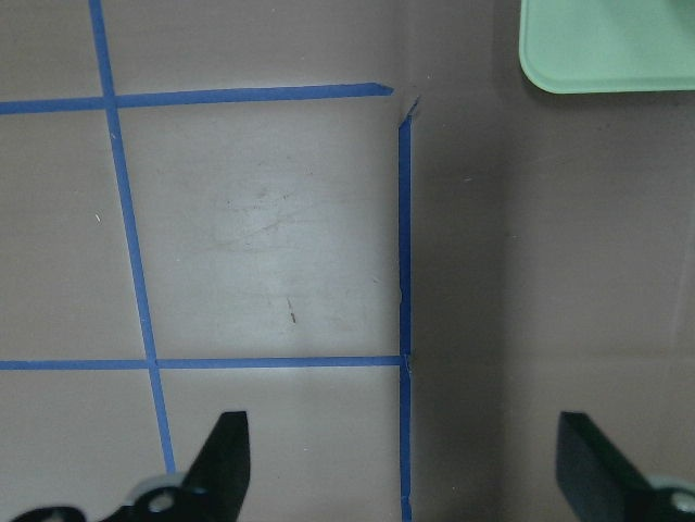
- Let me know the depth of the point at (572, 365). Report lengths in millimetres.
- Approximately 461 mm.
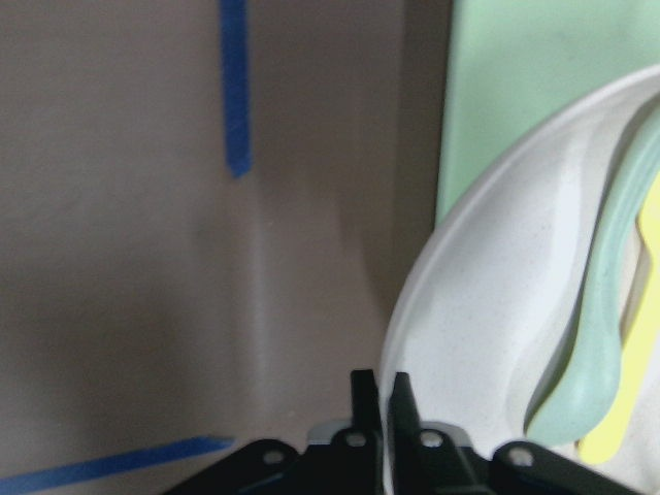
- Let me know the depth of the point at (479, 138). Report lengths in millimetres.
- Approximately 227 mm.
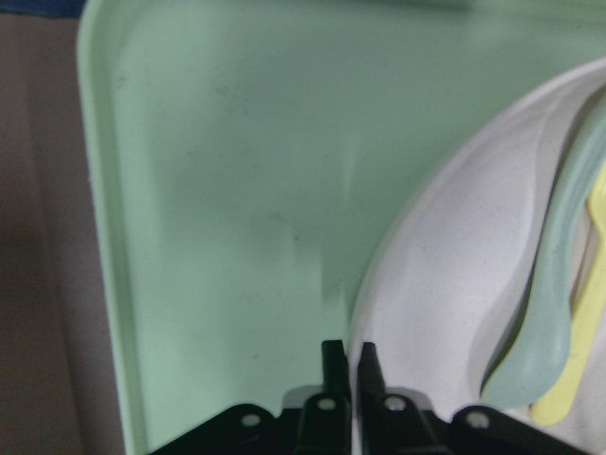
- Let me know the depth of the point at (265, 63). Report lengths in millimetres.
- Approximately 144 mm.
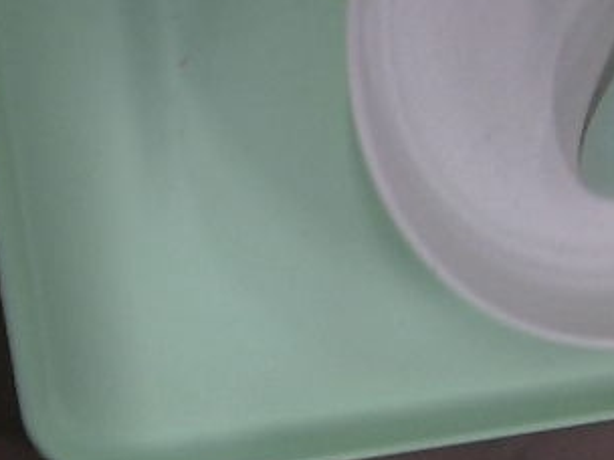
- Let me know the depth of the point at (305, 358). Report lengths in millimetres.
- Approximately 266 mm.
